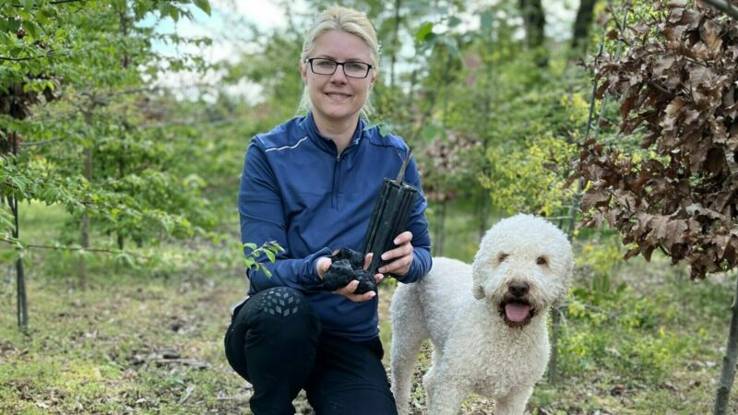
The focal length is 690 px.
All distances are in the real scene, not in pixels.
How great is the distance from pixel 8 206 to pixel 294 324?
2.65 metres

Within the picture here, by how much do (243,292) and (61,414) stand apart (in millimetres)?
4206

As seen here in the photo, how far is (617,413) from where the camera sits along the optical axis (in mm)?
4043

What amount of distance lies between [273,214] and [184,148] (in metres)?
5.42

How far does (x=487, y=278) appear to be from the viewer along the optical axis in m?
2.72

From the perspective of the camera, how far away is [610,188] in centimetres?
282

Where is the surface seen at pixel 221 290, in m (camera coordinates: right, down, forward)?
(-1.67, 0.94, 7.85)

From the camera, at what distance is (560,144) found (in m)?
4.21

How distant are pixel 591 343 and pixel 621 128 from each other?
2.50m

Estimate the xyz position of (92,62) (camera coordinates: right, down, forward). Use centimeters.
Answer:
(-164, -86, 410)

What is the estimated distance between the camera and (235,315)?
297cm

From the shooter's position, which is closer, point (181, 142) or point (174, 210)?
point (174, 210)

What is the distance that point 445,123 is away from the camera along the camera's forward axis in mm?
7871

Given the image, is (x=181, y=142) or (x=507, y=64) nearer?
(x=181, y=142)

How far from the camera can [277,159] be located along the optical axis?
2982 millimetres

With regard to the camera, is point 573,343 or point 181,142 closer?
point 573,343

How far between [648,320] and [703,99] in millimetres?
4192

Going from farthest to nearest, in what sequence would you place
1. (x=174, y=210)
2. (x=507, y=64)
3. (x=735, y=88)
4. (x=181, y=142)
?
(x=507, y=64) → (x=181, y=142) → (x=174, y=210) → (x=735, y=88)

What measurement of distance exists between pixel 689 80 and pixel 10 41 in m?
2.62

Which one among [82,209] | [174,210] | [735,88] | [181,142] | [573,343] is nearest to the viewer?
[735,88]

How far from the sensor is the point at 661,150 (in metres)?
2.69

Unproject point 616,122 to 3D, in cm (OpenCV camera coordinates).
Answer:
(155, -53, 432)

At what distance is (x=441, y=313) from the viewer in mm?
3129
